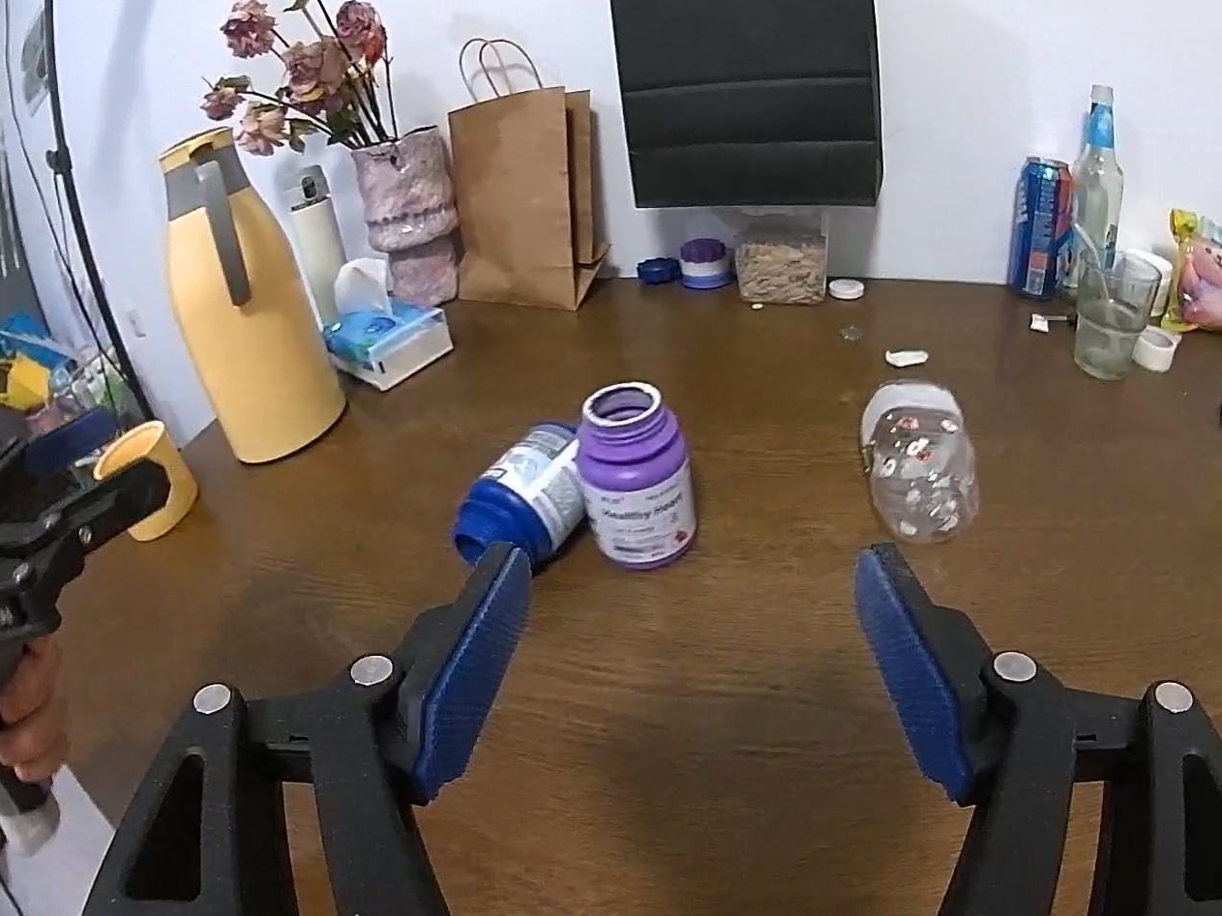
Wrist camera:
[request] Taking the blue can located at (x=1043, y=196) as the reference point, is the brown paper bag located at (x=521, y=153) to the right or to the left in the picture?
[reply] Left
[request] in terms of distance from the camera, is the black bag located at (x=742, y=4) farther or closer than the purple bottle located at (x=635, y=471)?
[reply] Farther
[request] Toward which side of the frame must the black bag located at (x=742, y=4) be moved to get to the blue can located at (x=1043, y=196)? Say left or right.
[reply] Right
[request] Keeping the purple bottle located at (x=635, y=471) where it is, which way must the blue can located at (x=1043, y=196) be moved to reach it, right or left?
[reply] Left
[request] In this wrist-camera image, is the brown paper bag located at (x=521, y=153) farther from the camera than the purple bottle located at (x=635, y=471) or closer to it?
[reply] Farther
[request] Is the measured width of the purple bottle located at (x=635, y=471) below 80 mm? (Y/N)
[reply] Y
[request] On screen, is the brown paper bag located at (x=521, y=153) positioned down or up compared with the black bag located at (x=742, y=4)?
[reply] Down
